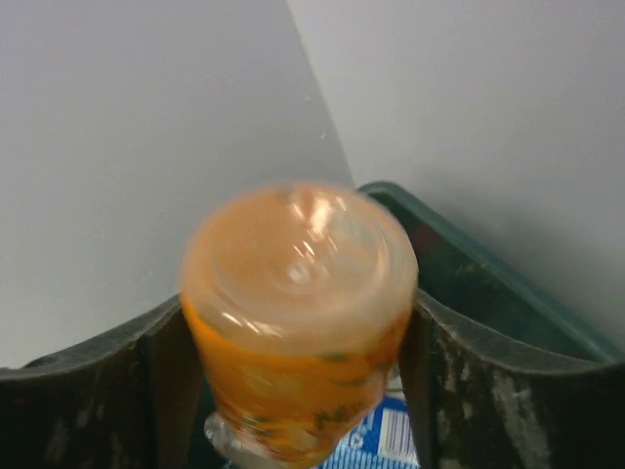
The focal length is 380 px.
Calculate the distance from the spot at (x=561, y=341) to the spot at (x=155, y=341). In mm, please.
Around 194 millimeters.
Is distance camera to the spot at (x=144, y=362) smaller than 70 millimeters?
no
Which has the lower depth value, the spot at (x=200, y=293) or the spot at (x=411, y=173)?
Looks like the spot at (x=200, y=293).
Depth-wise, how much farther is the spot at (x=561, y=341) than the spot at (x=101, y=360)? In mm, please.
Approximately 118 millimeters.
